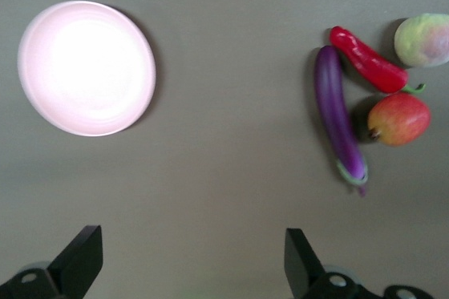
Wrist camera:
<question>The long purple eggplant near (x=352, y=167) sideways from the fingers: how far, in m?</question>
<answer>0.229 m right</answer>
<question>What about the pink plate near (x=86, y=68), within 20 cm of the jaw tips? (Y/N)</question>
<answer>N</answer>
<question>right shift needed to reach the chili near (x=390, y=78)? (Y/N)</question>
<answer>Y</answer>
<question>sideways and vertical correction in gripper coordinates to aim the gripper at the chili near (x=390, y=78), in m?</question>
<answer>0.267 m right and 0.109 m up</answer>
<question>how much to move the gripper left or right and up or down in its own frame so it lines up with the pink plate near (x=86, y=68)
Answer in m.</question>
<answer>0.184 m left and 0.126 m up</answer>
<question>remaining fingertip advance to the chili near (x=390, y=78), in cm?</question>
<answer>29.7 cm</answer>
